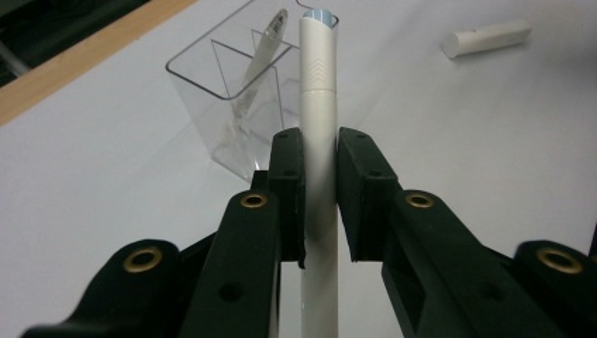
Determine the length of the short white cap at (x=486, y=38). About 95 millimetres, I think.
